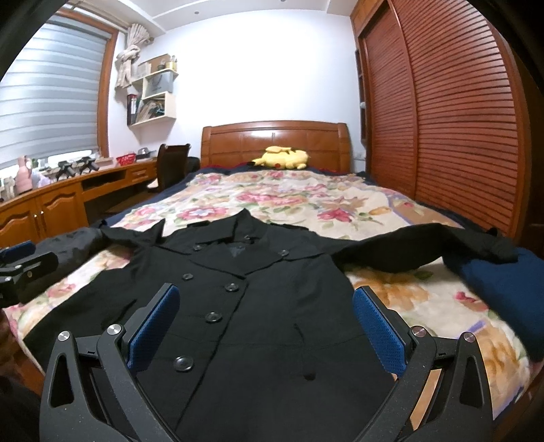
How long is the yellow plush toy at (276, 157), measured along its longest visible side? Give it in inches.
15.2 inches end to end.

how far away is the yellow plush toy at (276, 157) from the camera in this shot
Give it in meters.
That's 1.739 meters.

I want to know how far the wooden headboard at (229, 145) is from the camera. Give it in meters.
About 1.954 meters.

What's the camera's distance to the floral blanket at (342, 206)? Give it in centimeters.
84.3 centimeters.

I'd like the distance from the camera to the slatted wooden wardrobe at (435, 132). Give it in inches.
Looks like 26.2 inches.

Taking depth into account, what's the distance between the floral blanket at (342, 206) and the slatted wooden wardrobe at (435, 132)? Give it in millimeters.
613 millimeters

